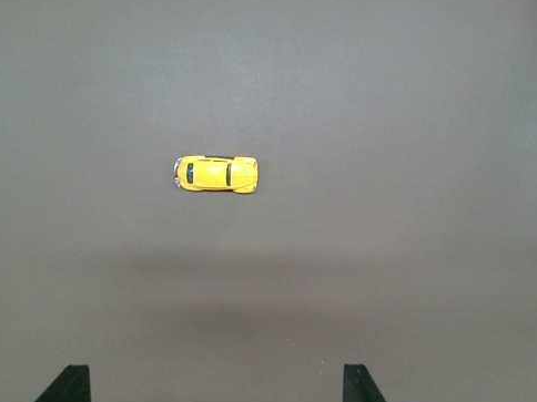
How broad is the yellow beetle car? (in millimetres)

My estimate is 44 millimetres.

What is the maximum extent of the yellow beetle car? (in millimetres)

It comes to about 108 millimetres.

